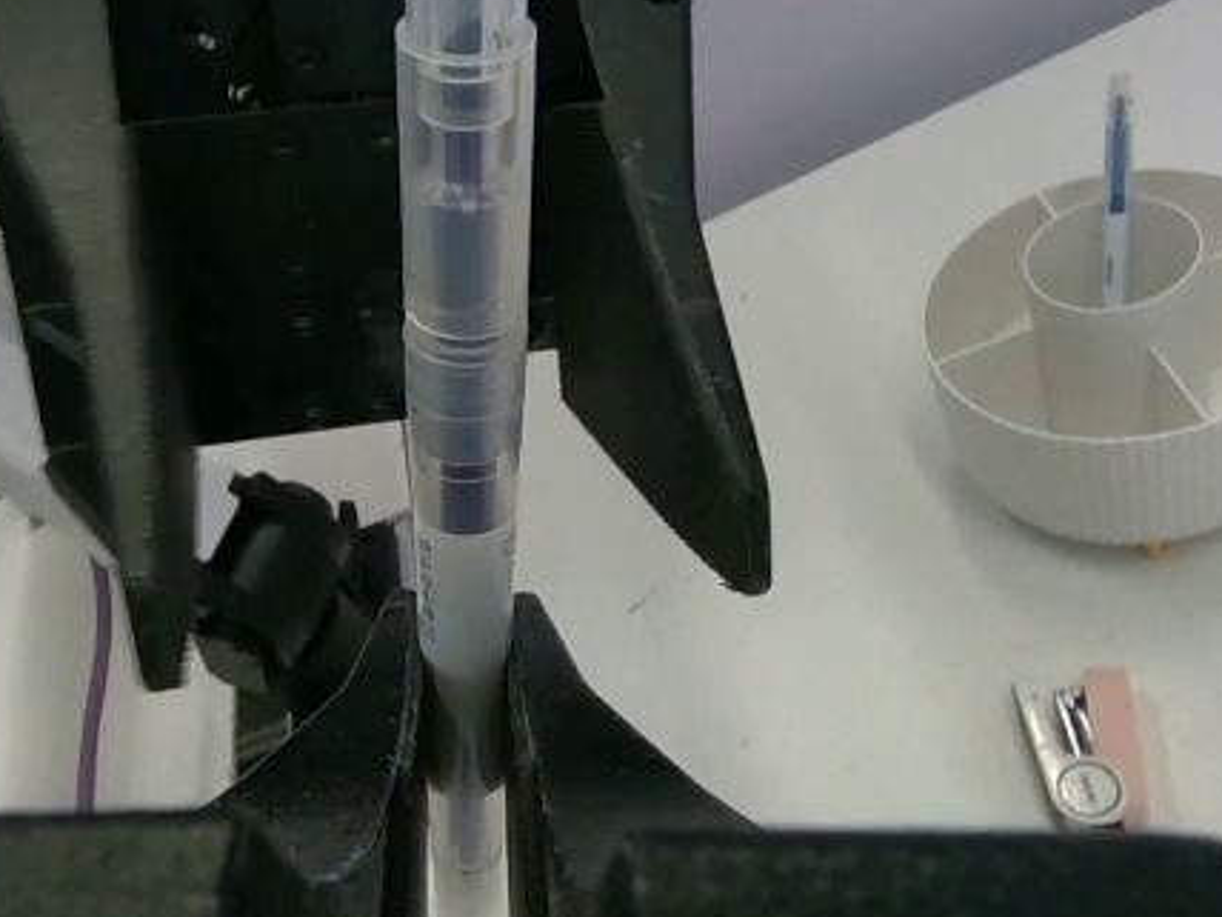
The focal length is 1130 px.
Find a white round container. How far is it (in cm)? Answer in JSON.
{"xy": [1157, 435], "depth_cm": 39.9}
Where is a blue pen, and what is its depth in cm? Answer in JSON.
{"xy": [1120, 118], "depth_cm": 42.0}
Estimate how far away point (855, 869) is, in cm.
3.3
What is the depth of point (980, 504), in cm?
52.0
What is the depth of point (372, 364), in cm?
17.5
